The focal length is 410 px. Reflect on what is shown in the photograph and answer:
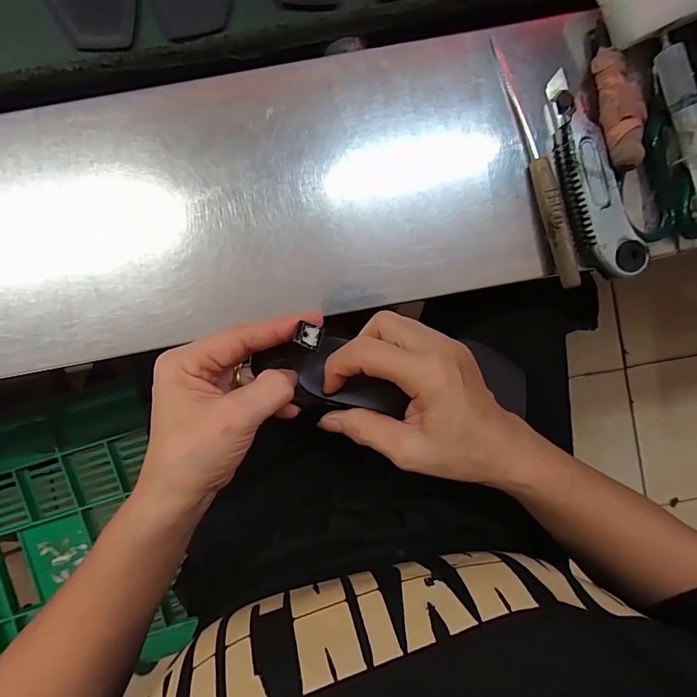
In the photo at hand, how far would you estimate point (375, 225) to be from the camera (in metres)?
0.327

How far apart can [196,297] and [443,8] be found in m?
0.307

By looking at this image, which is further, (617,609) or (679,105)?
(679,105)

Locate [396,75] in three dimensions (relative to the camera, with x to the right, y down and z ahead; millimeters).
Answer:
(37, -211, 320)

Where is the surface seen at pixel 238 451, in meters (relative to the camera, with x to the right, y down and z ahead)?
(-0.062, 0.058, 0.234)

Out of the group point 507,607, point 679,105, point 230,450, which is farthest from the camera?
point 679,105

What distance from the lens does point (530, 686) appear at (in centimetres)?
17.2

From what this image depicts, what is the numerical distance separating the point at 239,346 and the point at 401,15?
0.988ft

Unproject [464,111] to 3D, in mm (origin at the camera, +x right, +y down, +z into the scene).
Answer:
(90, -184, 323)

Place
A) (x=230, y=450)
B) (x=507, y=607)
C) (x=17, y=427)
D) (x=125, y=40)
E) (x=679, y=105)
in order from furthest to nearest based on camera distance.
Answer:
1. (x=17, y=427)
2. (x=125, y=40)
3. (x=679, y=105)
4. (x=230, y=450)
5. (x=507, y=607)

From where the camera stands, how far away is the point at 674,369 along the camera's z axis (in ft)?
4.434

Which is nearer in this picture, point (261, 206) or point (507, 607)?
point (507, 607)

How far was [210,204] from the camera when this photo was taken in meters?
0.319

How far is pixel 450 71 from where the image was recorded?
323 mm

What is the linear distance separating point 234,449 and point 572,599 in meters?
0.188

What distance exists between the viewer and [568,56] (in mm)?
326

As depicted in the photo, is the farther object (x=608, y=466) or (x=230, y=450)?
(x=608, y=466)

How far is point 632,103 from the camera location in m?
0.298

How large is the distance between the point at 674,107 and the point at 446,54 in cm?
17.3

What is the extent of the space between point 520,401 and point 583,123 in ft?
0.714

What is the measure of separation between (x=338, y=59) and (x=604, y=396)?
1198mm

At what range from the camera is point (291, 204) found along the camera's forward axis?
323mm

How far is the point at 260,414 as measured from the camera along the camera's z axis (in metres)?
0.232
